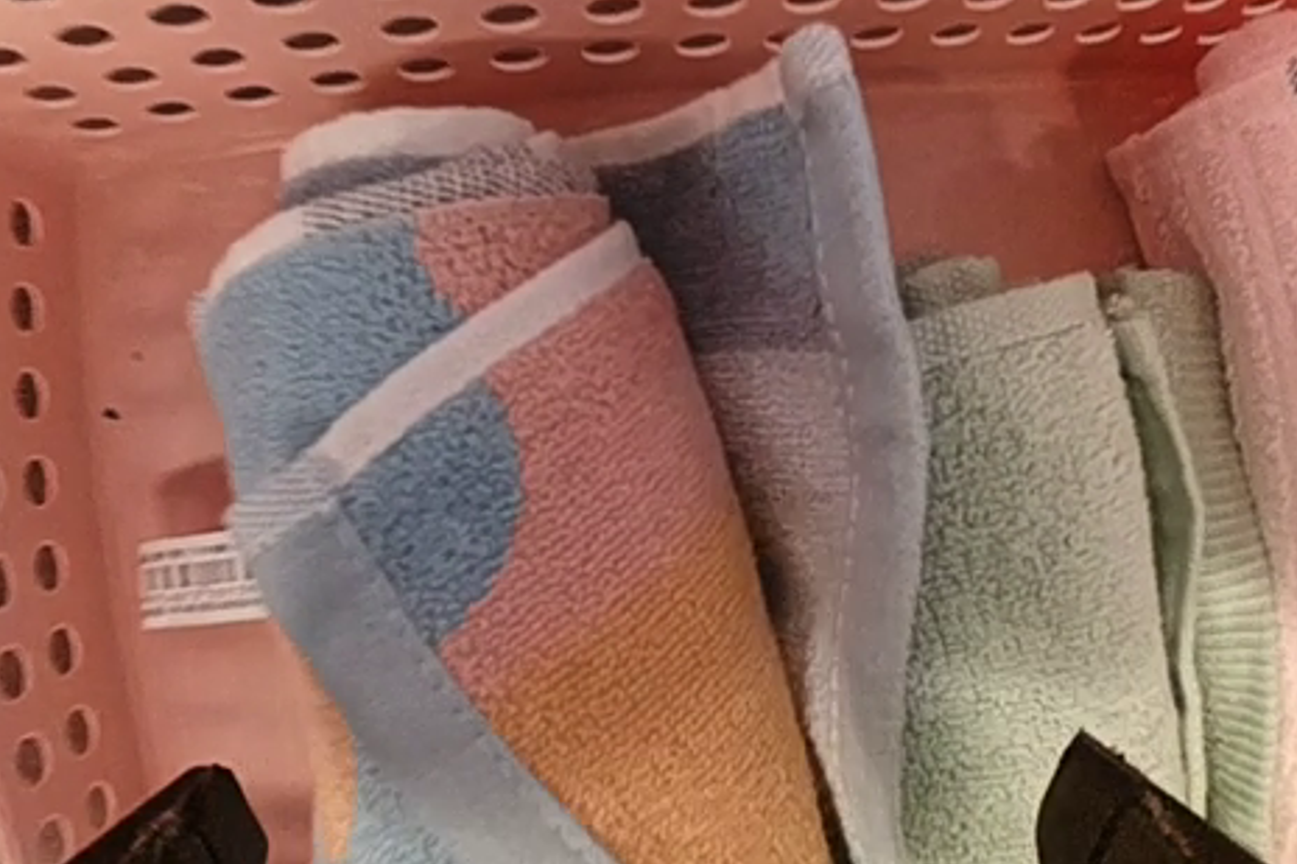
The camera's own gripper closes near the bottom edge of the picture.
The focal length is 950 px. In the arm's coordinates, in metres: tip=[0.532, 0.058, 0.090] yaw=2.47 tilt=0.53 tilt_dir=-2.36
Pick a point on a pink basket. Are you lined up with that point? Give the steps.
Pink basket: at (15, 110)
Going straight down, the gripper lands at: (650, 807)
Error right in the picture ≈ -0.099 m
Error up in the picture ≈ 0.095 m
Picture right, in the arm's axes = (cos(yaw), sin(yaw)) = (cos(2.47), sin(2.47)) = (-0.783, 0.622)
Picture up, in the arm's axes = (-sin(yaw), cos(yaw)) = (-0.622, -0.783)
Move = error right × picture right + error up × picture up = -0.099 × (-0.783, 0.622) + 0.095 × (-0.622, -0.783) = (0.018, -0.136) m
Goal = tip + move = (0.532, 0.058) + (0.018, -0.136) = (0.550, -0.078) m
Distance to move = √(0.018² + (-0.136)²) = 0.137 m
Lined up (within 0.02 m)? 0.137 ≥ 0.02, so no
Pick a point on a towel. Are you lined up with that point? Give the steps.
Towel: at (1038, 647)
Going straight down, the gripper lands at: (650, 807)
Error right in the picture ≈ 0.049 m
Error up in the picture ≈ 0.015 m
Picture right, in the arm's axes = (cos(yaw), sin(yaw)) = (cos(2.47), sin(2.47)) = (-0.783, 0.622)
Picture up, in the arm's axes = (-sin(yaw), cos(yaw)) = (-0.622, -0.783)
Move = error right × picture right + error up × picture up = 0.049 × (-0.783, 0.622) + 0.015 × (-0.622, -0.783) = (-0.048, 0.019) m
Goal = tip + move = (0.532, 0.058) + (-0.048, 0.019) = (0.484, 0.077) m
Distance to move = √((-0.048)² + 0.019²) = 0.052 m
Lined up (within 0.02 m)? 0.052 ≥ 0.02, so no
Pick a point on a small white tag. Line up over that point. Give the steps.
Small white tag: at (194, 577)
Going straight down, the gripper lands at: (650, 807)
Error right in the picture ≈ -0.079 m
Error up in the picture ≈ 0.018 m
Picture right, in the arm's axes = (cos(yaw), sin(yaw)) = (cos(2.47), sin(2.47)) = (-0.783, 0.622)
Picture up, in the arm's axes = (-sin(yaw), cos(yaw)) = (-0.622, -0.783)
Move = error right × picture right + error up × picture up = -0.079 × (-0.783, 0.622) + 0.018 × (-0.622, -0.783) = (0.051, -0.063) m
Goal = tip + move = (0.532, 0.058) + (0.051, -0.063) = (0.583, -0.005) m
Distance to move = √(0.051² + (-0.063)²) = 0.081 m
Lined up before moving (within 0.02 m)? 0.081 ≥ 0.02, so no
